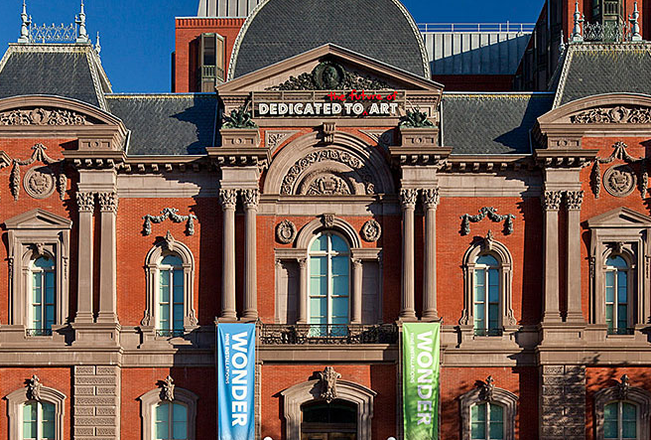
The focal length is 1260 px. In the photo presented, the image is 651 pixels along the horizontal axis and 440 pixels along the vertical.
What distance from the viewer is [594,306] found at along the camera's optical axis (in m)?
46.8

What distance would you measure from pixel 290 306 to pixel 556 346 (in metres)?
10.1

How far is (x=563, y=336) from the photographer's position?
46406 millimetres

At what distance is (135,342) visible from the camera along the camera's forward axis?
157 feet

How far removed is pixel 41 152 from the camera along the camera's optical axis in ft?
159

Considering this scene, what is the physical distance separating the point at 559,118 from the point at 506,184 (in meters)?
3.18

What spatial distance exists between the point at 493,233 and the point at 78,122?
53.3ft

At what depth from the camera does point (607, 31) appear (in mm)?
50655

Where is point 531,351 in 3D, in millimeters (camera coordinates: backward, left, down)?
(-46971, -7726, 4921)

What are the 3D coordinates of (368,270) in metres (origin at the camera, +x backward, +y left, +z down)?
(-48.23, -1.65, 1.94)

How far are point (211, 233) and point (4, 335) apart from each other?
8529 millimetres

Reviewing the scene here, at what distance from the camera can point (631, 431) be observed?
153 feet

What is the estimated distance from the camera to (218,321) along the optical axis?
46838 mm

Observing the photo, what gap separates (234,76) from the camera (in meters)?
49.4

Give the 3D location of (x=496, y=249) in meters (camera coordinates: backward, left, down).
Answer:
(-47.66, -6.50, 1.13)

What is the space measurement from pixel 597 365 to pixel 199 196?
1634 cm

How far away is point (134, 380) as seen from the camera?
47774mm

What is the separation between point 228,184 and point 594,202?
13891mm
